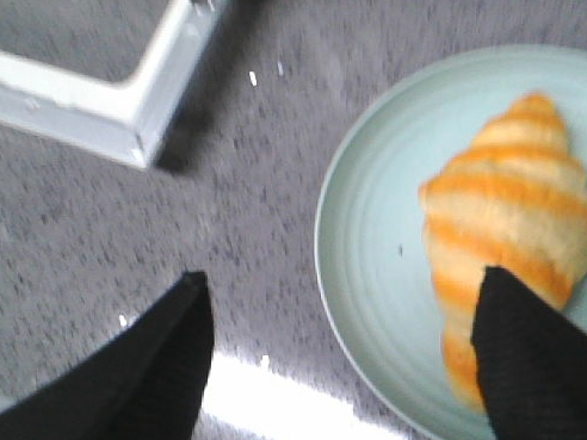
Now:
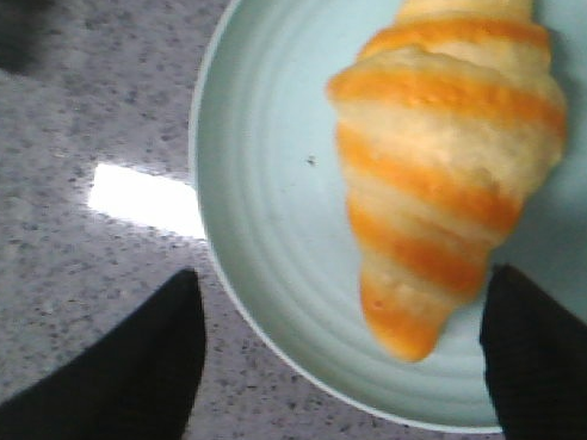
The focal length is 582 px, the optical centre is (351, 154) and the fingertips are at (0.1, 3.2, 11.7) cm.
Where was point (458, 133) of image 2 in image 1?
[523, 219]
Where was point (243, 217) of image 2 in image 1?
[348, 290]
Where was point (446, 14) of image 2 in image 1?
[508, 143]
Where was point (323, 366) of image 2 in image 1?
[409, 408]
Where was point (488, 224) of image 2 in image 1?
[548, 292]
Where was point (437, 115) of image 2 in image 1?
[507, 204]
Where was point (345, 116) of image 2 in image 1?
[435, 207]
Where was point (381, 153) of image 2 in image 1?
[465, 231]
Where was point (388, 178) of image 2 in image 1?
[470, 250]
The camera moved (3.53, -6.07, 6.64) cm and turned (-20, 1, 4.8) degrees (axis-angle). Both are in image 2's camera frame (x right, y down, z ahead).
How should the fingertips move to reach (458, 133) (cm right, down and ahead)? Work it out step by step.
In image 1: (523, 219)
Lens distortion: small
With the camera's turn undone = (523, 219) rotated by (20, -1, -4.8) degrees = (513, -1)
Disparity in y = -1 - 133 = -134 px
Pixels from centre = -1 - 154 = -155 px
Depth = (focal length · move down - pixels from centre · move ahead) / disparity = (582 · (-6.07) - (-155) · 6.64) / (-134) = (-3532.74 - (-1029.2)) / (-134) = -2503.54 / (-134) = 18.7 cm
Right of the camera = (x - centre x) · depth / focal length = (458 - 351) · 18.7 / 582 = 3.4 cm
Down from the camera = (y - centre y) · depth / focal length = (133 - 154) · 18.7 / 582 = -0.7 cm
From the fingertips = (right, down, depth) - fingertips = (3.4, -0.7, 18.7) - (0.1, 3.2, 11.7) = (3.3, -3.9, 7.0) cm
Between the fingers? no
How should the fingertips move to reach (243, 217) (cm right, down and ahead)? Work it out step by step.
In image 1: (348, 290)
Lens distortion: small
With the camera's turn undone = (348, 290) rotated by (20, -1, -4.8) degrees = (341, 85)
Disparity in y = 85 - 217 = -132 px
Pixels from centre = 85 - 154 = -69 px
Depth = (focal length · move down - pixels from centre · move ahead) / disparity = (582 · (-6.07) - (-69) · 6.64) / (-132) = (-3532.74 - (-458.16)) / (-132) = -3074.58 / (-132) = 23.3 cm
Right of the camera = (x - centre x) · depth / focal length = (243 - 351) · 23.3 / 582 = -4.3 cm
Down from the camera = (y - centre y) · depth / focal length = (217 - 154) · 23.3 / 582 = 2.5 cm
From the fingertips = (right, down, depth) - fingertips = (-4.3, 2.5, 23.3) - (0.1, 3.2, 11.7) = (-4.4, -0.7, 11.6) cm
Between the fingers? no
